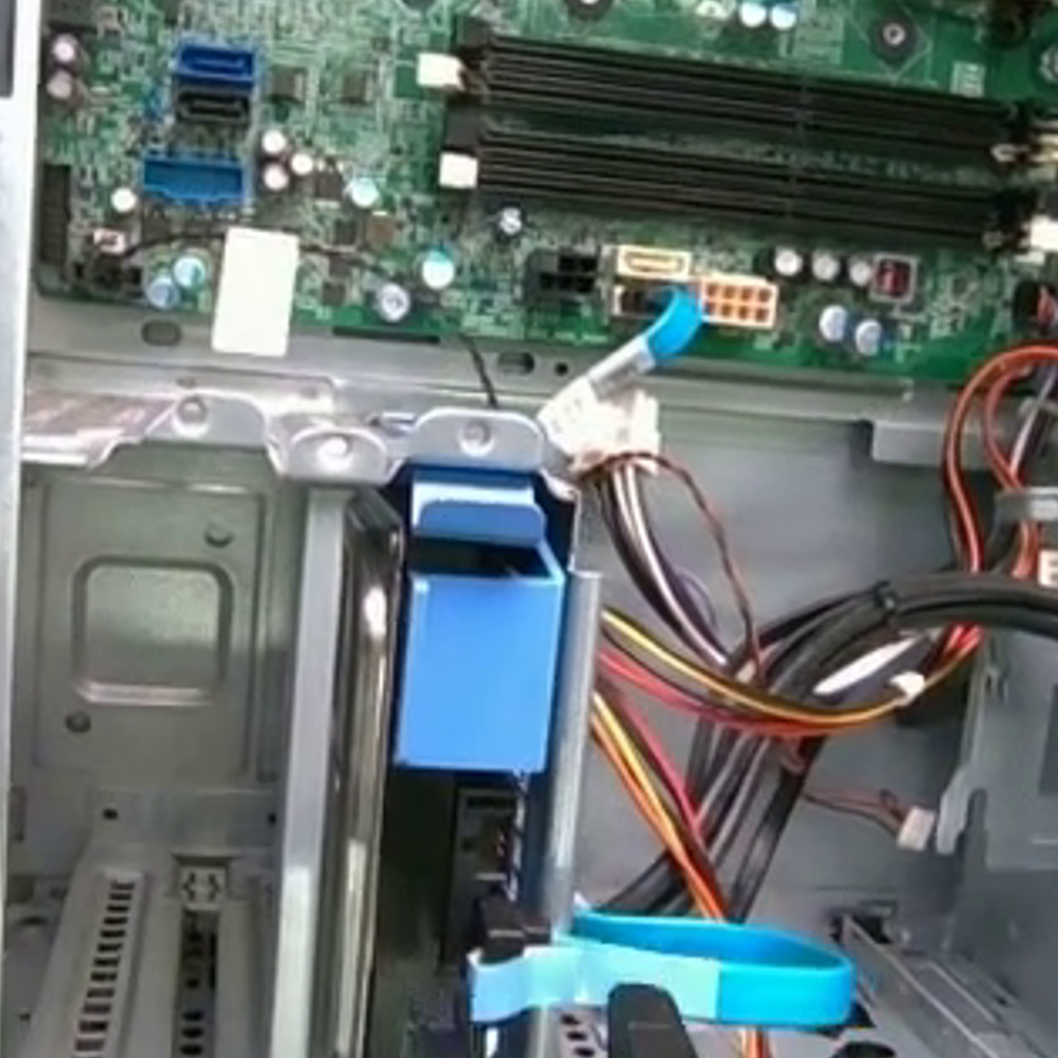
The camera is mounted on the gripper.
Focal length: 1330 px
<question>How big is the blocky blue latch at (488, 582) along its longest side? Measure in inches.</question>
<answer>1.6 inches</answer>
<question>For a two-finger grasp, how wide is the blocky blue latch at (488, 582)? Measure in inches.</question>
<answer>0.8 inches</answer>
